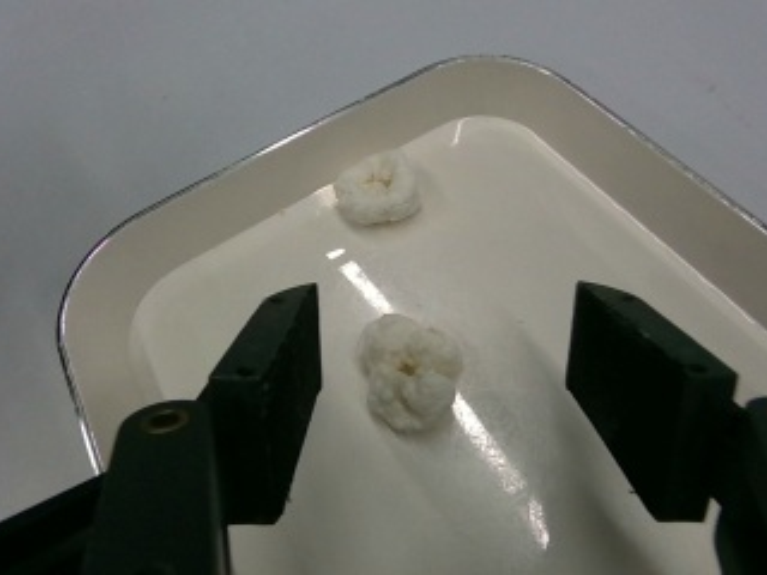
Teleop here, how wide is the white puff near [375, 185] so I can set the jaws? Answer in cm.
about 2.2 centimeters
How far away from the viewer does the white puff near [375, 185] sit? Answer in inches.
about 5.8 inches
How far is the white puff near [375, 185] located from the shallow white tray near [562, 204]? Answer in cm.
about 5.3 centimeters
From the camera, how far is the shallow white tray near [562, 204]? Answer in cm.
about 14.8 centimeters
